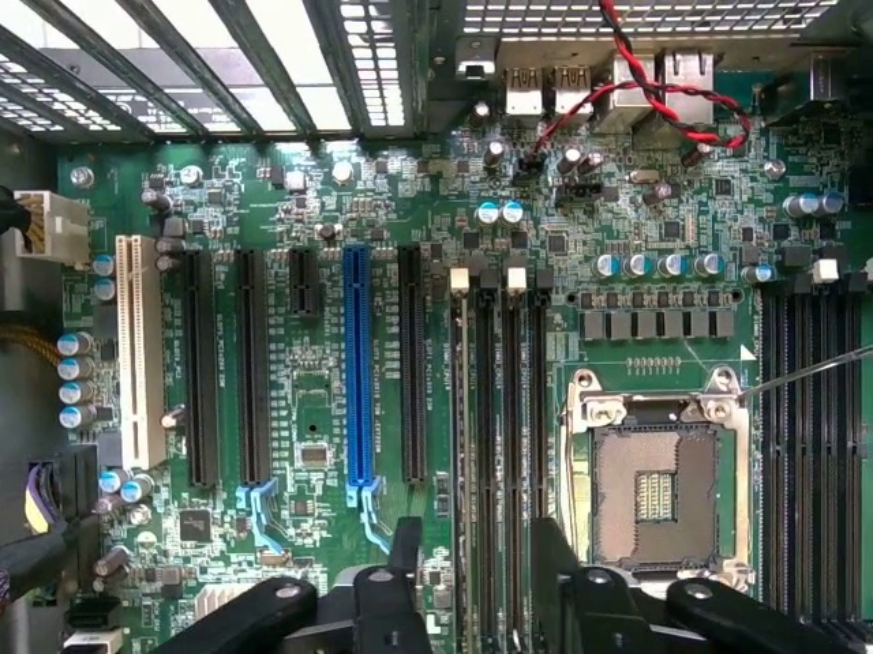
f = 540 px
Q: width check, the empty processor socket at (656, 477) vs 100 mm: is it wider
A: no
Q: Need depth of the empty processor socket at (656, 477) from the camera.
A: about 21.3 cm
